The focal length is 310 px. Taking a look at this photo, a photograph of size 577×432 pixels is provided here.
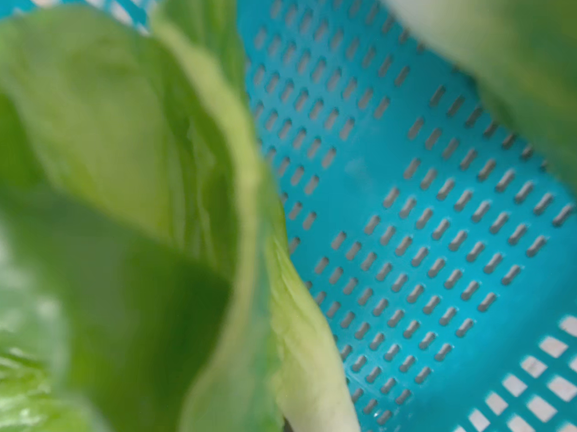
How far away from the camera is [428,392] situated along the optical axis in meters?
0.164

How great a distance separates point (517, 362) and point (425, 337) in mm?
37

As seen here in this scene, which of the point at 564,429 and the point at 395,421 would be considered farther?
the point at 395,421

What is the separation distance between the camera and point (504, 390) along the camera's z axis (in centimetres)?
15.4

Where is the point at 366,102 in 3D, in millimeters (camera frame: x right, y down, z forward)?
(34, -48, 157)

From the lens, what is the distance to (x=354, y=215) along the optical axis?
16.1cm

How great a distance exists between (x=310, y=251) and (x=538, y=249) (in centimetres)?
9.7

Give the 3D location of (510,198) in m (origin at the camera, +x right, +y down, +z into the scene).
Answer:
(0.094, -0.006, 0.154)

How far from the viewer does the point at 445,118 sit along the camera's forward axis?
0.154 meters

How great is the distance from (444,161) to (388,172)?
23 millimetres

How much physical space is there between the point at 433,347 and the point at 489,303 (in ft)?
0.103

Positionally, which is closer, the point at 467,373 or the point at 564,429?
the point at 564,429

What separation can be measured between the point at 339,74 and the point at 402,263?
0.090 meters

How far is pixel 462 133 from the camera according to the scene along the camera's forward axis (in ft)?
0.504

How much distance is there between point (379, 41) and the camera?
0.507 ft

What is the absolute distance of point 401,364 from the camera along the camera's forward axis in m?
0.165

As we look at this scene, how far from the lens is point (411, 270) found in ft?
0.526

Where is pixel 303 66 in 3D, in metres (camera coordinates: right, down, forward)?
(0.005, -0.067, 0.159)

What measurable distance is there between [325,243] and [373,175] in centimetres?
3.8

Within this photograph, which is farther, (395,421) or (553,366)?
(395,421)

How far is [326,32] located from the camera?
157 mm
